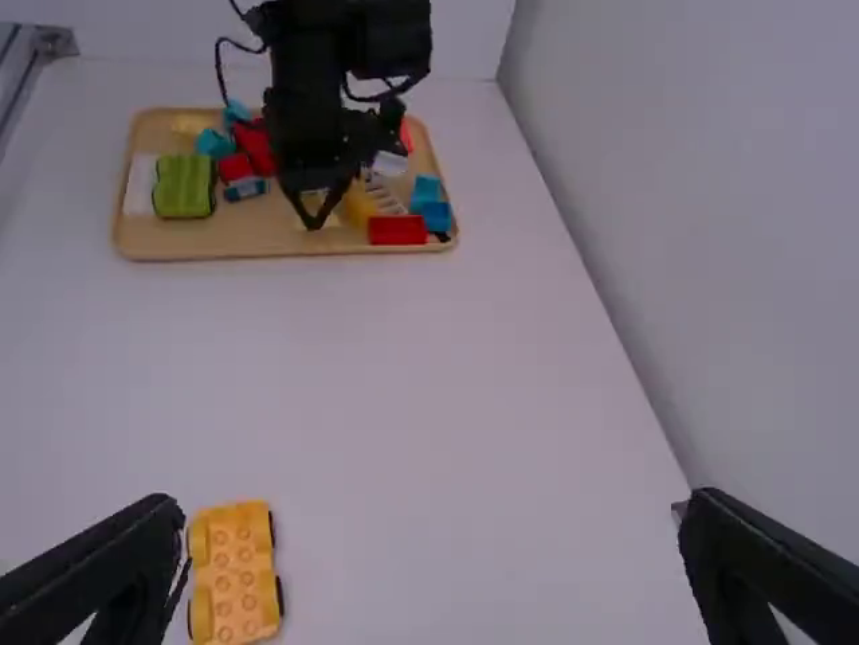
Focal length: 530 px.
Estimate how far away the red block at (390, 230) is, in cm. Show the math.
Actual size ≈ 6.6 cm
Edges: (368, 230), (426, 230)
Apparent size = 426 - 368 = 58 px
Depth = focal length × actual size / apparent size = 530 × 6.6 / 58 = 60.3 cm
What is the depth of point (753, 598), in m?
0.081
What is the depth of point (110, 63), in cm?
73.7
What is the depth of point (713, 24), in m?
0.472
